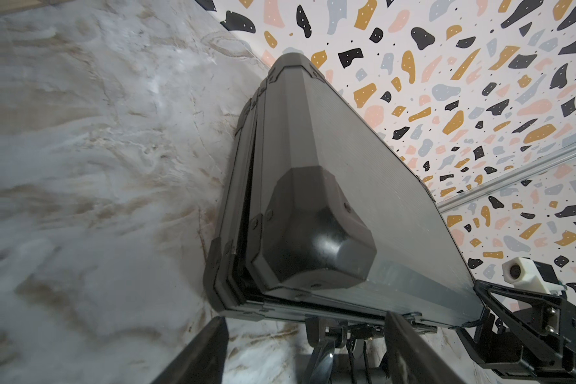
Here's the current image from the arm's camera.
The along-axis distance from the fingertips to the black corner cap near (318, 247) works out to 0.011 metres.
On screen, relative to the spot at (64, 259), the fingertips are lower.
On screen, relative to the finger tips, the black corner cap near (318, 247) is higher.
